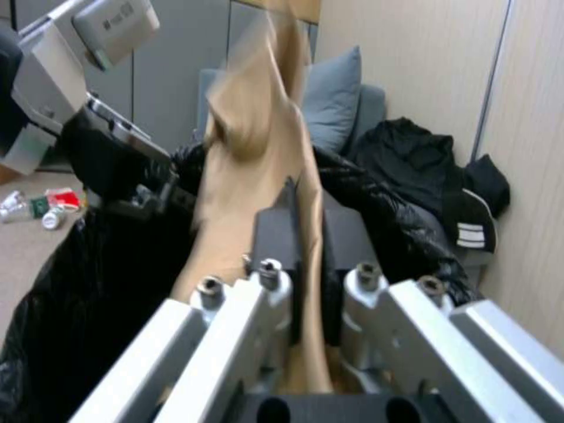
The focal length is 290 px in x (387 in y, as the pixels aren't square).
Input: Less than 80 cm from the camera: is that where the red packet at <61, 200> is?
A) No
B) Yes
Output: A
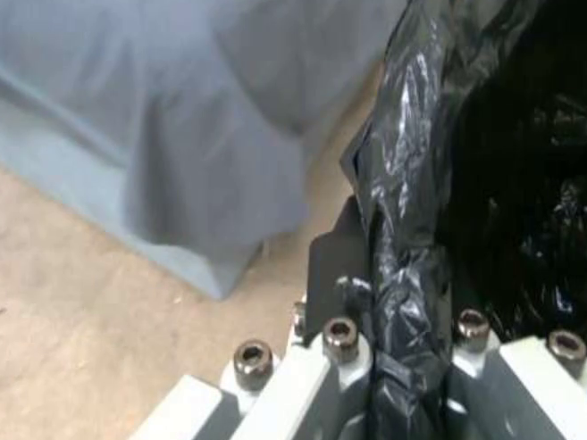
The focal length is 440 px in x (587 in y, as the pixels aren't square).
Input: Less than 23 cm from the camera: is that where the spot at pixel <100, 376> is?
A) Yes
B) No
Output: B
